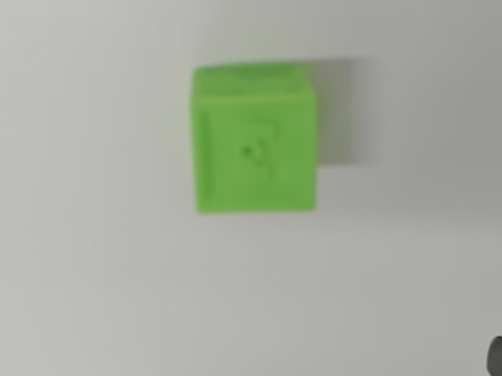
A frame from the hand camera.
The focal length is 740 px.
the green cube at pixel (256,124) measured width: 5 cm
